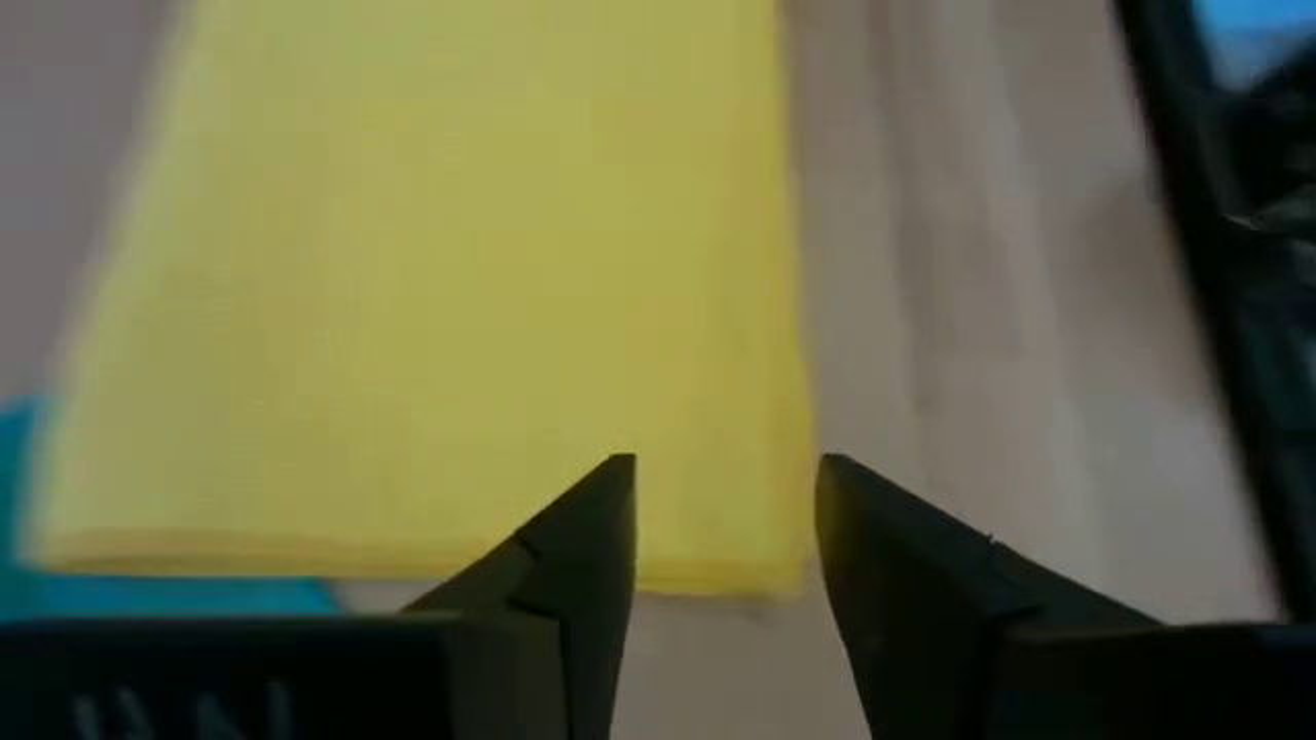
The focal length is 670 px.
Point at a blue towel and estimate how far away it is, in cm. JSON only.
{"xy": [38, 595], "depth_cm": 15.5}
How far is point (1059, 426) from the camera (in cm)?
18.8
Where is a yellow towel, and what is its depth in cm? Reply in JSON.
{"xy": [445, 294], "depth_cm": 18.8}
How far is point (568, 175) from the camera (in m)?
0.202
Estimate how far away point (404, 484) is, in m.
0.170
